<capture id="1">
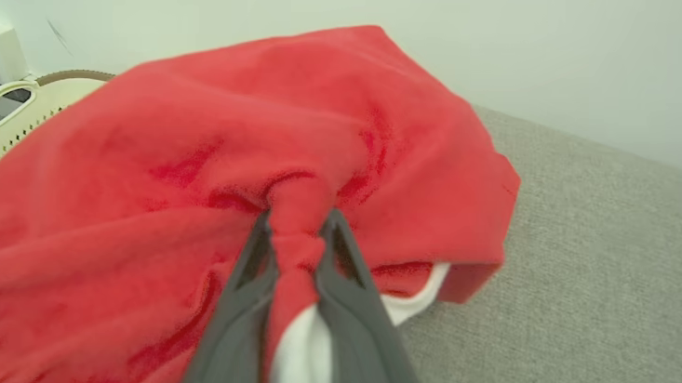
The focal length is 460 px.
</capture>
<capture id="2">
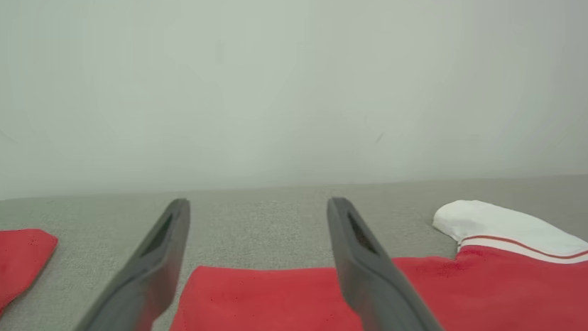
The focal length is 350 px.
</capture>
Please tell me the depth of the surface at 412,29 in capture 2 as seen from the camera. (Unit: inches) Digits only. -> 19.8
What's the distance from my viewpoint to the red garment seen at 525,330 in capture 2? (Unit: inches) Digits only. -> 9.7
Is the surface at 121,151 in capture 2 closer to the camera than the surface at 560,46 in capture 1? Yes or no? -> no
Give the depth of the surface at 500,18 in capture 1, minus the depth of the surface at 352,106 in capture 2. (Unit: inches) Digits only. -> -6.4
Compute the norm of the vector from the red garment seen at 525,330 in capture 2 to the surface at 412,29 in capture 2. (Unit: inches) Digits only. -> 15.6
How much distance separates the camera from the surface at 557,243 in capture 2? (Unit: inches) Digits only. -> 13.4
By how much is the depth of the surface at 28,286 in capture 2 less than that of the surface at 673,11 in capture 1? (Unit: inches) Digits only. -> 4.2
